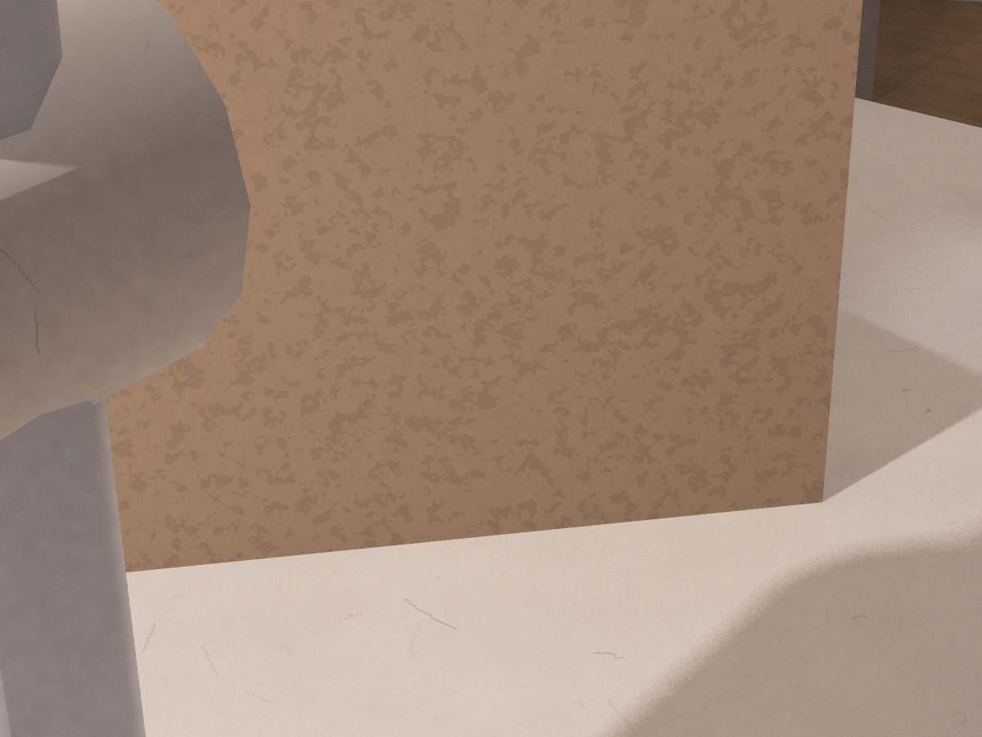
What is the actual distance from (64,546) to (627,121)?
25.8 centimetres

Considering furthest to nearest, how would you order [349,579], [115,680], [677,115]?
1. [349,579]
2. [677,115]
3. [115,680]

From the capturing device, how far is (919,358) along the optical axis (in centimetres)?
64.7

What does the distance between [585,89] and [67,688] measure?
25.4 centimetres

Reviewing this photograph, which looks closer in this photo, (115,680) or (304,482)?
(115,680)

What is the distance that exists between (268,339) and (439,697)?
103 millimetres

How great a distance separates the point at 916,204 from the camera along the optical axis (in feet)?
2.482

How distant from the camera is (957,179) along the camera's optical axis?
77.7 centimetres

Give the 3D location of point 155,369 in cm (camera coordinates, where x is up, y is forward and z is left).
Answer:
(0.0, 29.1, 5.0)

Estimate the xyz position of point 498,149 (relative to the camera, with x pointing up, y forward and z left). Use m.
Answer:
(0.056, 0.502, -0.002)

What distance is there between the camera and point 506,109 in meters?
0.497

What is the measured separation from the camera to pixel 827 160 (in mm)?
518

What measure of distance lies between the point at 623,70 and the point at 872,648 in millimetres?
161

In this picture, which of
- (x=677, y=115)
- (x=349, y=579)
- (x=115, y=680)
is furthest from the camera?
(x=349, y=579)

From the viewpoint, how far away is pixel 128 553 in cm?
54.0

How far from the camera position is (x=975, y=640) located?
0.511 m

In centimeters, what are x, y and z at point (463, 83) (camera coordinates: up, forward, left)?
(7.1, 49.2, 0.7)

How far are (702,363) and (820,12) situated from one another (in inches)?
4.01

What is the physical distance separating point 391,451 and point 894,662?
0.475 feet

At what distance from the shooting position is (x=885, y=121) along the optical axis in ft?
2.732

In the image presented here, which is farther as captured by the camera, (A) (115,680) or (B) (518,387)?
(B) (518,387)

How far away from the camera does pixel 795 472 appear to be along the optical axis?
564 millimetres
